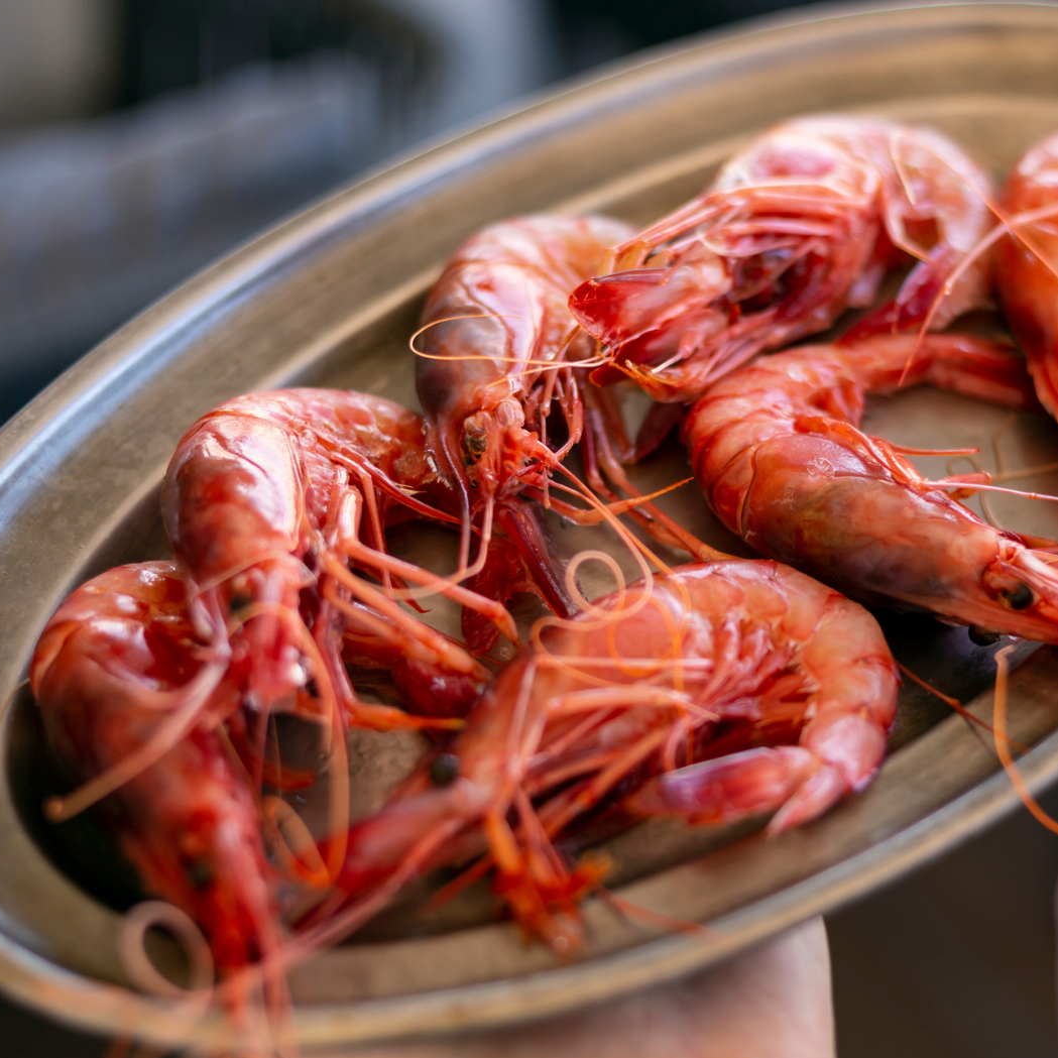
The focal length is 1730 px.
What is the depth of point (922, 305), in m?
0.459
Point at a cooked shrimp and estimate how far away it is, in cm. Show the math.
Pixel: (644, 726)
Opposite edges: (326, 908), (879, 631)
Apparent span = √((879 - 326)² + (908 - 631)²) = 618 px
True span ≈ 12.4 cm
Distance from the camera = focal length · true span / apparent span = 1730 · 12.4 / 618 = 34.7 cm
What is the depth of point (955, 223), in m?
0.478
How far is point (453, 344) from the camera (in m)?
0.422
